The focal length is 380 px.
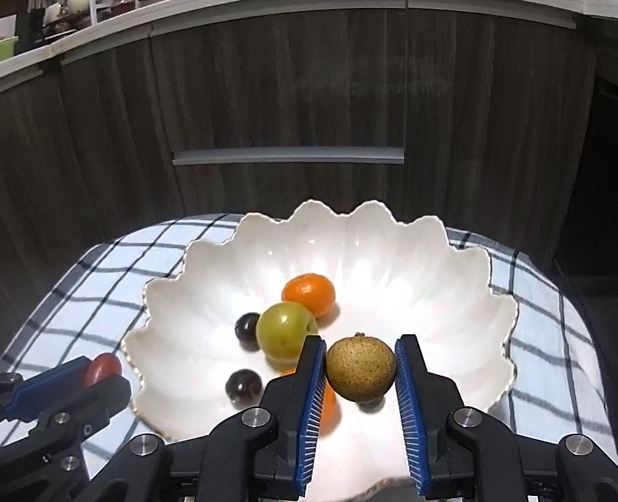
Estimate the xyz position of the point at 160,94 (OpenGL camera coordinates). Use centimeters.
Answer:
(-37.9, 38.0, -82.4)

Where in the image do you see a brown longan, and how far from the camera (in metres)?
[360, 369], 0.106 metres

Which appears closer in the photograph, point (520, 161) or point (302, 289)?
point (302, 289)

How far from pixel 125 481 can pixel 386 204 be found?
862 millimetres

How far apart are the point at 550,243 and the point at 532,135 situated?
30.3cm

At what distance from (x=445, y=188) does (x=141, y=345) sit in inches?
29.25

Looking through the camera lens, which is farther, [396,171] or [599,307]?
[396,171]

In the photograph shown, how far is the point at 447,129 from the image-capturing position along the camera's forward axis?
2.405ft

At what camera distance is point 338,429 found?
0.240 m

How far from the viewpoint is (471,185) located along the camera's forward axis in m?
0.796

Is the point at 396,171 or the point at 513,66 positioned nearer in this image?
the point at 513,66

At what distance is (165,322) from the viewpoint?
0.291 m

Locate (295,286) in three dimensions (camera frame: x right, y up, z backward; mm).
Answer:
(-11, -30, -316)

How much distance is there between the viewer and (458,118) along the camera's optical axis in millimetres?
711

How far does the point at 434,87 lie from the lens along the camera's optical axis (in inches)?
27.07

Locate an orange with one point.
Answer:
(327, 404)

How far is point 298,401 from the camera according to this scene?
0.276ft

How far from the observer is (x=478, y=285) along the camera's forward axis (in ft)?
0.887

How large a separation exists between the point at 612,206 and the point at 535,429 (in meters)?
0.549
